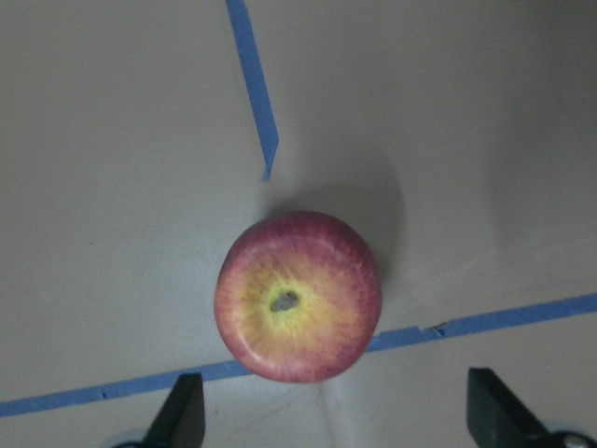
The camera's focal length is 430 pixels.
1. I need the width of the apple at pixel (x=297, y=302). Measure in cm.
6.5
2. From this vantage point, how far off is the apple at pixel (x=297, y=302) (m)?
0.165
